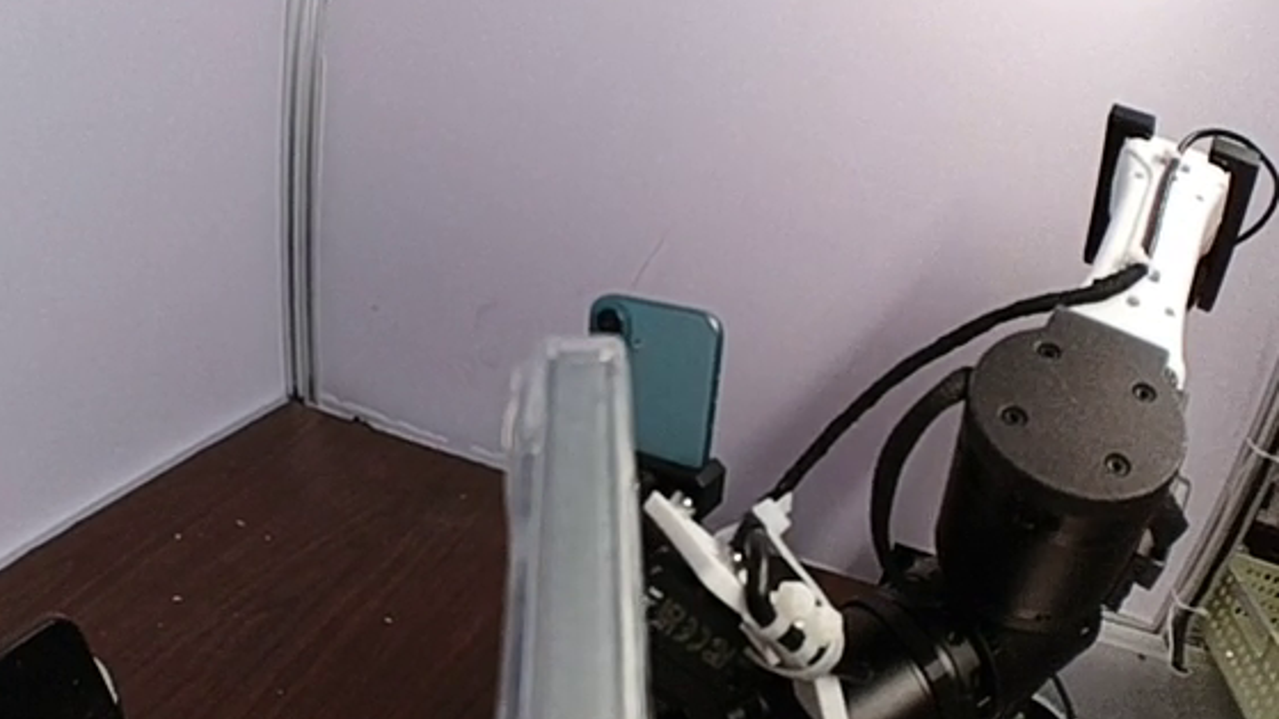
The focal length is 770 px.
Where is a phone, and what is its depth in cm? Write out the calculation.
Location: (676, 342)
Opposite edges: (644, 454), (659, 304)
Span in the image = √((659 - 644)² + (454 - 304)²) = 151 px
True span ≈ 7.8 cm
Depth = focal length × true span / span in the image = 770 × 7.8 / 151 = 39.8 cm
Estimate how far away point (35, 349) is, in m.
0.560
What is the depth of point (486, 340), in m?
0.811
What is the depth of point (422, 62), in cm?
71.8
